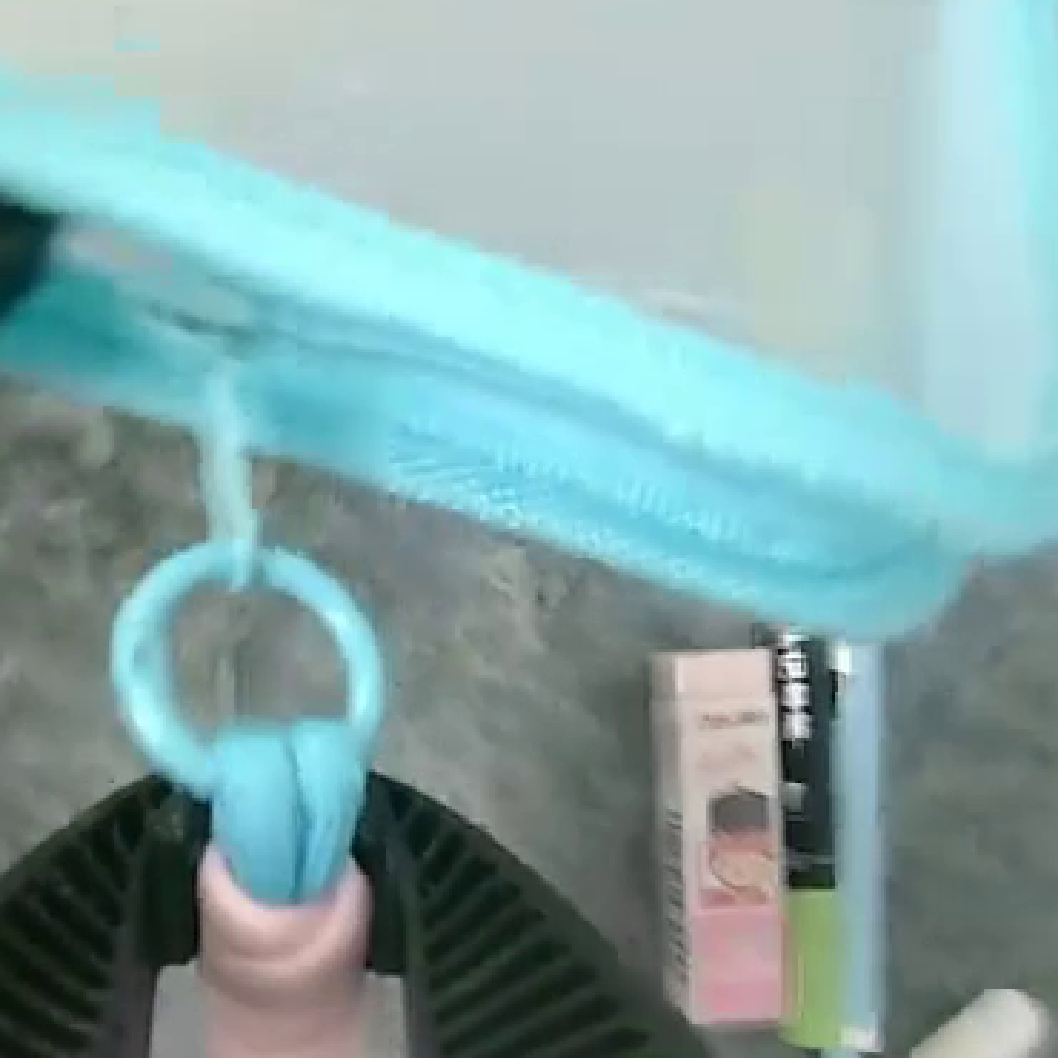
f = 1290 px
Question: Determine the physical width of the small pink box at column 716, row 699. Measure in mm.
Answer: about 19 mm

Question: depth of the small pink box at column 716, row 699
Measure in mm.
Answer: about 203 mm

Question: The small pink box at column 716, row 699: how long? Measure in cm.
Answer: about 5.8 cm

